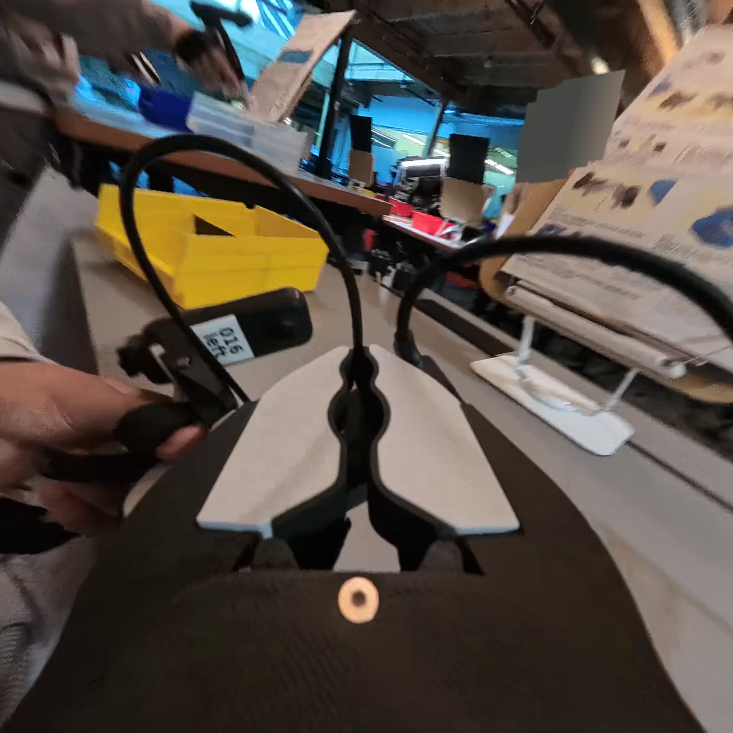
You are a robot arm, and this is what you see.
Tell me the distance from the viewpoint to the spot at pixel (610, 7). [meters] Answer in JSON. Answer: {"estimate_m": 3.166}
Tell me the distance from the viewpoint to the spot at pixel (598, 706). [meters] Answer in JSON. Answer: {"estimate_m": 0.042}
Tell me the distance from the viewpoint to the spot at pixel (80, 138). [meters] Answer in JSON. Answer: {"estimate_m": 0.544}
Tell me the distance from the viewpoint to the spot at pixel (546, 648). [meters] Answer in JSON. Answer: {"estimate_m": 0.046}
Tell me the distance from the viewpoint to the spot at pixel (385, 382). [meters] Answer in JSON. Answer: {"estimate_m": 0.106}
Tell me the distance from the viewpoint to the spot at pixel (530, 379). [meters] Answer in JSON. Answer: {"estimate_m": 0.570}
